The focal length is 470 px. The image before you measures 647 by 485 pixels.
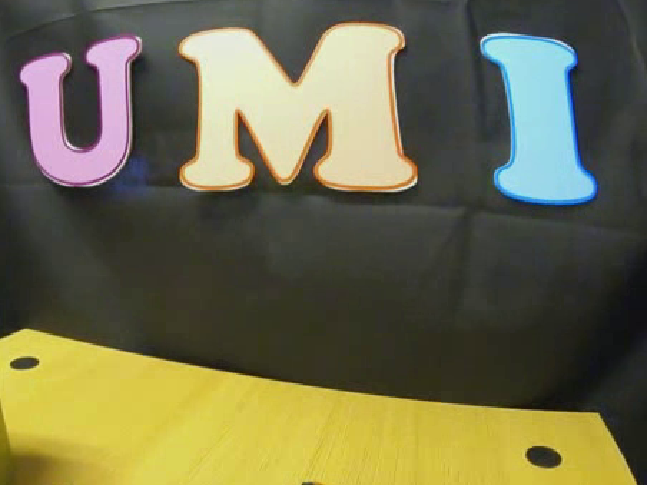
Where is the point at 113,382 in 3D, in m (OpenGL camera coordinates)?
(-0.315, -0.241, -0.639)

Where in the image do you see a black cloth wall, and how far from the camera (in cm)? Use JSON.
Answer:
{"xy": [275, 276], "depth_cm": 72.4}

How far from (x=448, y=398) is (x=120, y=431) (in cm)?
49.2

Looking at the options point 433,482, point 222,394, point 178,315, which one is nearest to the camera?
point 433,482

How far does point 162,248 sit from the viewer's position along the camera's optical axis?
0.757 m

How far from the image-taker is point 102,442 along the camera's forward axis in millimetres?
469

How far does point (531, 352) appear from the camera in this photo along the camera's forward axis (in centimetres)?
66.3

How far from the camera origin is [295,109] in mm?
695

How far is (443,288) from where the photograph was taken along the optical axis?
0.679 m

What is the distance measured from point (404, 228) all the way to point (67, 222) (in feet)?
1.951

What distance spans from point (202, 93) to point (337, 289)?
0.409m

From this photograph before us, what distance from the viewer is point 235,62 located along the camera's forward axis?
2.310 feet

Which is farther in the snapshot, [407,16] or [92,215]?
[92,215]

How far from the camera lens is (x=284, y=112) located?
2.292 ft

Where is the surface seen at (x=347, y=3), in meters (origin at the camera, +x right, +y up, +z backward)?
(0.069, 0.433, -0.672)

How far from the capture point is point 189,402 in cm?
60.9

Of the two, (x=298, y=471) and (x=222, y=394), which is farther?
(x=222, y=394)

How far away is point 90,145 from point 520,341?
2.633ft
